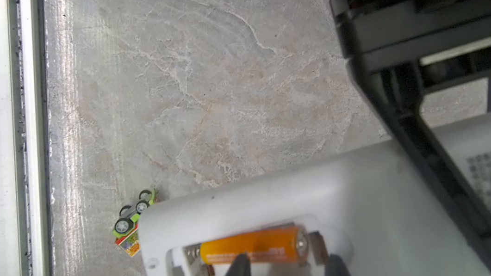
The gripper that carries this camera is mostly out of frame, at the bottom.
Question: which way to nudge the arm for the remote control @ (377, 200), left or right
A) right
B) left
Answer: A

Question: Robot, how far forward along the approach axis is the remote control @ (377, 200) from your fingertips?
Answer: 15 mm

